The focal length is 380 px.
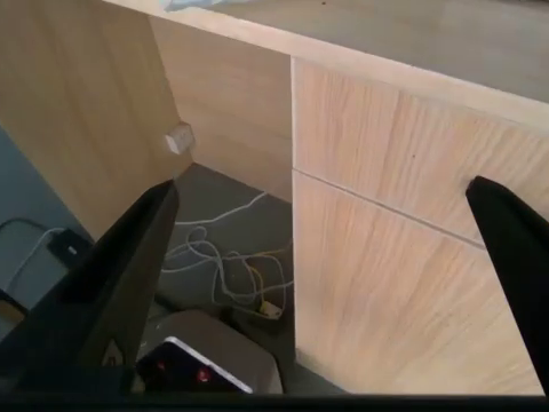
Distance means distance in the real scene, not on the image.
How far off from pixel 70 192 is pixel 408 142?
111.7cm

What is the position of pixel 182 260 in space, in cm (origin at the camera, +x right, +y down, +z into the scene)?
(-32.3, 19.3, 135.0)

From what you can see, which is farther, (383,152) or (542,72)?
(383,152)

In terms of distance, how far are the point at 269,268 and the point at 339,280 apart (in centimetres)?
73.1

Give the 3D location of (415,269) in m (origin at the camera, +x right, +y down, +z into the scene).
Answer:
(0.172, 0.078, 0.449)

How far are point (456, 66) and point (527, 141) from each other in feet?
0.295

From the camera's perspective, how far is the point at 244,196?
4.796 ft

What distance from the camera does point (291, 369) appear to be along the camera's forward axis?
3.654 ft

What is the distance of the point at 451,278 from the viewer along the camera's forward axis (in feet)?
1.390

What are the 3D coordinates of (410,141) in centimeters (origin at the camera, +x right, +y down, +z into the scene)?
(11.8, -5.6, 32.1)

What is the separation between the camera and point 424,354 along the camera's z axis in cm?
60.4

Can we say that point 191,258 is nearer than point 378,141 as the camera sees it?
No

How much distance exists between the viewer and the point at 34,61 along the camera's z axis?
3.021 feet

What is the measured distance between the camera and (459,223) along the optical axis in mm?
358

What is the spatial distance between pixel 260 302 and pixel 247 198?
1.351 feet

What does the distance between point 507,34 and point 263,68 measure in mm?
823

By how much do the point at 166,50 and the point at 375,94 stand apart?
1015 mm

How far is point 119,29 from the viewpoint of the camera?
1.047m

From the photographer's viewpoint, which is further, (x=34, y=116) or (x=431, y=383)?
(x=34, y=116)

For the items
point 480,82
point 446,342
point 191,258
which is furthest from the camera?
point 191,258

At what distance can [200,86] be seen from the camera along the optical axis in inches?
47.15

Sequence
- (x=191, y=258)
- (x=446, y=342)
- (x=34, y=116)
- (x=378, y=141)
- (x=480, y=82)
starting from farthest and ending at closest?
(x=191, y=258), (x=34, y=116), (x=446, y=342), (x=378, y=141), (x=480, y=82)

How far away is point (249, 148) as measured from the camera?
1308 millimetres
